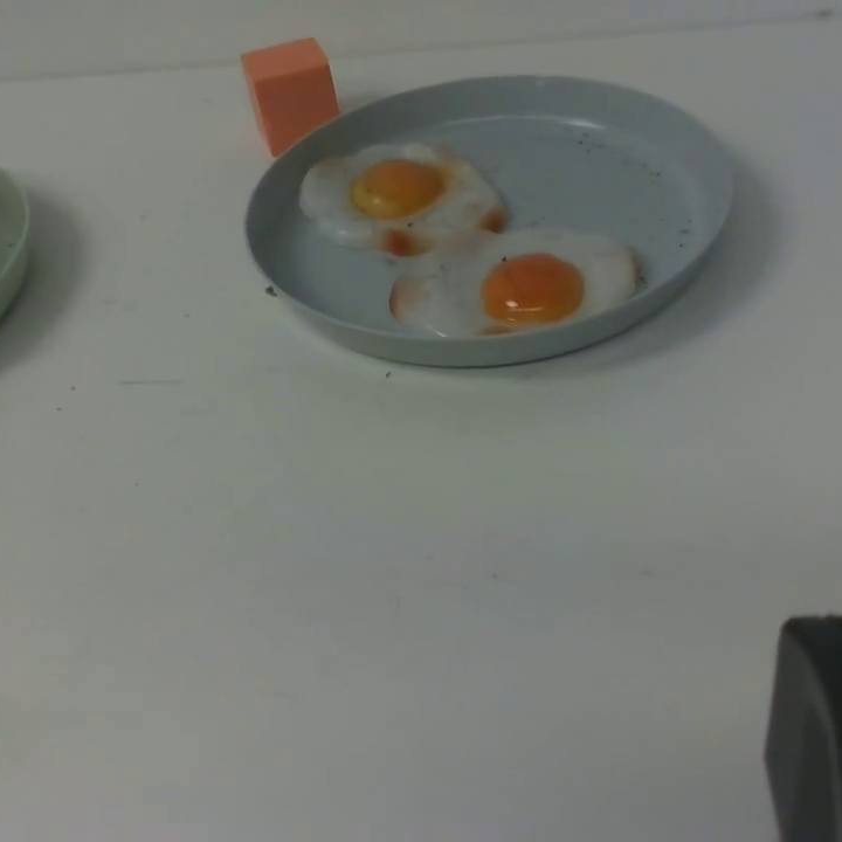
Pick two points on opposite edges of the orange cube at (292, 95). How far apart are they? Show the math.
Physical size ≈ 3.7 cm
Edge pixels: (252, 106), (333, 85)
Size in pixels = √((333 - 252)² + (106 - 85)²) = 84 px
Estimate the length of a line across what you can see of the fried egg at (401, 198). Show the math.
Physical size ≈ 7.1 cm
Edge pixels: (315, 223), (481, 175)
Size in pixels = √((481 - 315)² + (223 - 175)²) = 173 px
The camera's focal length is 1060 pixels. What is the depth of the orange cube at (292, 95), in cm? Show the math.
Distance from the camera = focal length × physical size / size in pixels = 1060 × 3.7 / 84 = 46.7 cm
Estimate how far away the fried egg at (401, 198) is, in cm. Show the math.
Distance from the camera = focal length × physical size / size in pixels = 1060 × 7.1 / 173 = 43.5 cm
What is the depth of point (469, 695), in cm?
27.5
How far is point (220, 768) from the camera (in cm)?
26.8
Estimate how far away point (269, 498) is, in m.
0.33
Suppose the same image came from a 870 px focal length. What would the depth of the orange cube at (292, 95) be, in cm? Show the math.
Distance from the camera = focal length × physical size / size in pixels = 870 × 3.7 / 84 = 38.3 cm
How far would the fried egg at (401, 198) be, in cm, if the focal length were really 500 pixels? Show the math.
Distance from the camera = focal length × physical size / size in pixels = 500 × 7.1 / 173 = 20.5 cm
